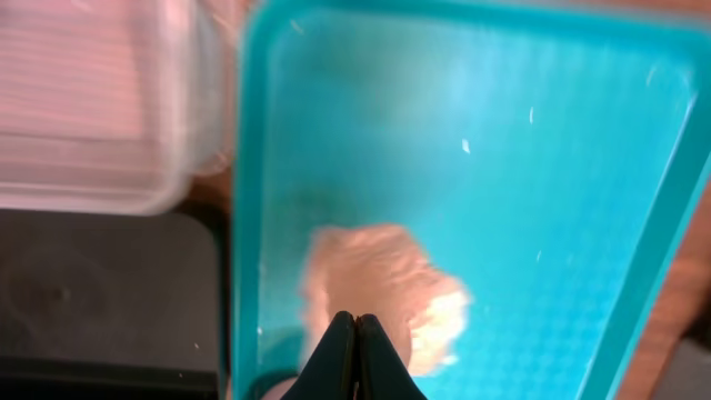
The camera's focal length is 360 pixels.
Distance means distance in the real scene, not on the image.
**Question:** Determine the distance from the spot at <162, 42> to the spot at <349, 58>. No need to be exact.
**Answer:** 0.11 metres.

**Question:** Along the viewing direction, how far away is the spot at <678, 116>? No need to be exact.
**Answer:** 0.23 metres.

**Question:** Work out how far the spot at <72, 288> is from the camera's viewpoint. No need to be exact.
**Answer:** 0.27 metres.

**Question:** What's the camera depth reading for the spot at <210, 290>? No need to be exact.
**Answer:** 0.27 metres.

**Question:** the spot at <162, 42> further than 0.3 metres from cam
**Answer:** No.

**Question:** Let me know whether the spot at <349, 58> is farther from the camera than 0.098 metres.
**Answer:** Yes.

**Question:** Could you figure out which of the spot at <370, 377> and the spot at <688, 310> is farther away?
**Answer:** The spot at <688, 310>.

